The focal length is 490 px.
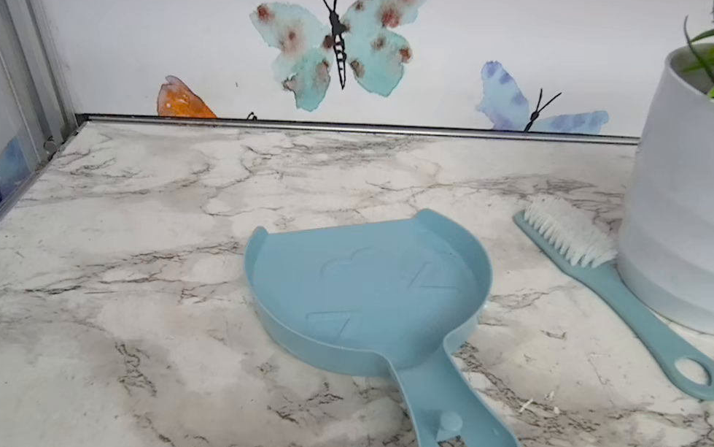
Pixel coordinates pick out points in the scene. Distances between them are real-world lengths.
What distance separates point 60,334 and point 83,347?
1.7 cm

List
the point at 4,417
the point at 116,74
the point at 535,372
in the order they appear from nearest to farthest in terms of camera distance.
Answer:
1. the point at 4,417
2. the point at 535,372
3. the point at 116,74

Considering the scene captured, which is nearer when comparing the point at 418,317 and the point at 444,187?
the point at 418,317

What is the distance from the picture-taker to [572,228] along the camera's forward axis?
330mm

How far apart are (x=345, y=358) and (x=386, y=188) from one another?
0.589 ft

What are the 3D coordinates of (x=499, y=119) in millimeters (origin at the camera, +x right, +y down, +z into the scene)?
(140, -92, 509)

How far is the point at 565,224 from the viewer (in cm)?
33.4

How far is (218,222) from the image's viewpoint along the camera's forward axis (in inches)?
13.17

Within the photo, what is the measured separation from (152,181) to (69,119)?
0.17m

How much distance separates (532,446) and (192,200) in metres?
0.27

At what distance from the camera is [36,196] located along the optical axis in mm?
346

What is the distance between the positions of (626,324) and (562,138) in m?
0.22

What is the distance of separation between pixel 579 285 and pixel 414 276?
103 millimetres

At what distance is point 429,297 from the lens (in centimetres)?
27.8

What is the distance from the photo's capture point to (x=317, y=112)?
496 millimetres

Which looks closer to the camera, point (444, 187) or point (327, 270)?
point (327, 270)

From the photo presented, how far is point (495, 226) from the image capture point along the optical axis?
352 millimetres

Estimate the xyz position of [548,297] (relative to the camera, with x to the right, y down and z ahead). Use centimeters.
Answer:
(11.3, 4.3, 29.6)

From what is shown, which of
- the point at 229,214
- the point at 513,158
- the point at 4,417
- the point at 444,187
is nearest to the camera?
the point at 4,417

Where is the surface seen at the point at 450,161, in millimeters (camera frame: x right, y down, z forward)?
(77, -45, 423)

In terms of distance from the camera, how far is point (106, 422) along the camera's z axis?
0.690 ft

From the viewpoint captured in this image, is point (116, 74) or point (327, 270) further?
point (116, 74)

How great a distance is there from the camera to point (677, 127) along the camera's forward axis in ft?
0.83
